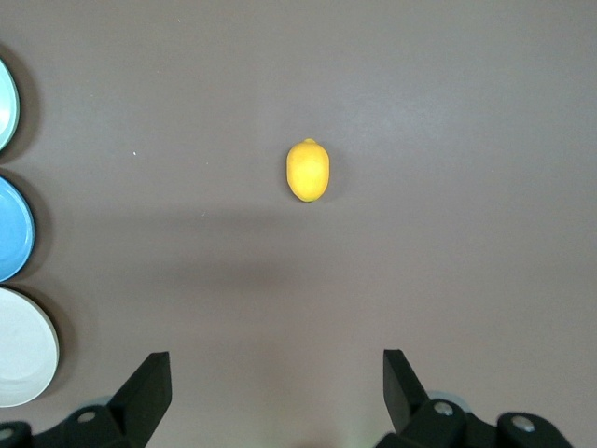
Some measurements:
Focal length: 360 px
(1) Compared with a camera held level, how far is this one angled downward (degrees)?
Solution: 79 degrees
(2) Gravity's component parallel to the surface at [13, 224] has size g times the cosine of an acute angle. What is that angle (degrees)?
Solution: 82 degrees
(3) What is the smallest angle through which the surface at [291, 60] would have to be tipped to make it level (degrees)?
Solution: 0 degrees
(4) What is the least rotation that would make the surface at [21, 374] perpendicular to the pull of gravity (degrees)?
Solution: 2 degrees
